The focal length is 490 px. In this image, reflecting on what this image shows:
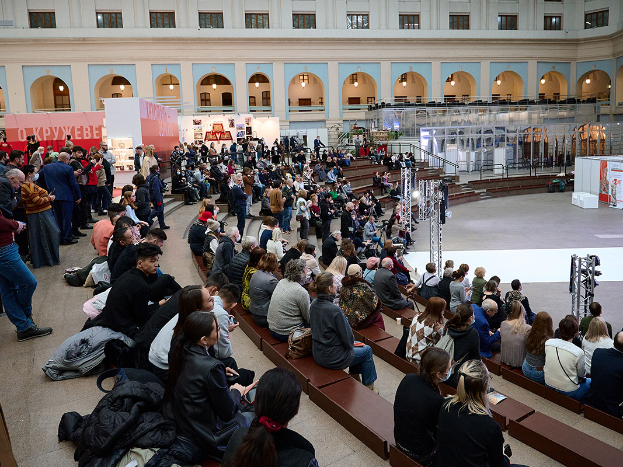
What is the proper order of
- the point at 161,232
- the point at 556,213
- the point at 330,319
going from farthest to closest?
1. the point at 556,213
2. the point at 161,232
3. the point at 330,319

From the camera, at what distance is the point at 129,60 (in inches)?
1343

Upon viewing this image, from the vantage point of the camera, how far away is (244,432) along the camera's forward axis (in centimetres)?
263

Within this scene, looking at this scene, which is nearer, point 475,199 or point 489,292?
point 489,292

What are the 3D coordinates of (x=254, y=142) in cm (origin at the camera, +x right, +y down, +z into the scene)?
(-304, -483, 2633)

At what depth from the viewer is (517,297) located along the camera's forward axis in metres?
7.01

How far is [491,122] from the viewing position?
2919 centimetres

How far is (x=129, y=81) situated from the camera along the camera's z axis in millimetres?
36398

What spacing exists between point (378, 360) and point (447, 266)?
3.23 metres

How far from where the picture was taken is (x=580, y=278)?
758 cm

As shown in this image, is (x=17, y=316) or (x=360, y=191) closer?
(x=17, y=316)

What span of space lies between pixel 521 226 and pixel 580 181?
920 centimetres

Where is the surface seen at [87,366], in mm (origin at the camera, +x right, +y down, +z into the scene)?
(-1957, 1163, 4335)

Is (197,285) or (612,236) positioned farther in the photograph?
(612,236)

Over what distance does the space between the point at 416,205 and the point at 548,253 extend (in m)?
6.42

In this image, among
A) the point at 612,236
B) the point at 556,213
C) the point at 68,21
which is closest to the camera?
the point at 612,236

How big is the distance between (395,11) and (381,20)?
1.28 metres

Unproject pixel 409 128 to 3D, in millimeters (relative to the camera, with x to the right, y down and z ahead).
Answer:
(5792, -6189, 29225)

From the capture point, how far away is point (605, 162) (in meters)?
21.1

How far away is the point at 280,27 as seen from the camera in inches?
1426

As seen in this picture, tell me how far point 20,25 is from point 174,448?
3794 cm

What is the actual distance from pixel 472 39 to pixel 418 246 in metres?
29.9

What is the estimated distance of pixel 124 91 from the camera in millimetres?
39307
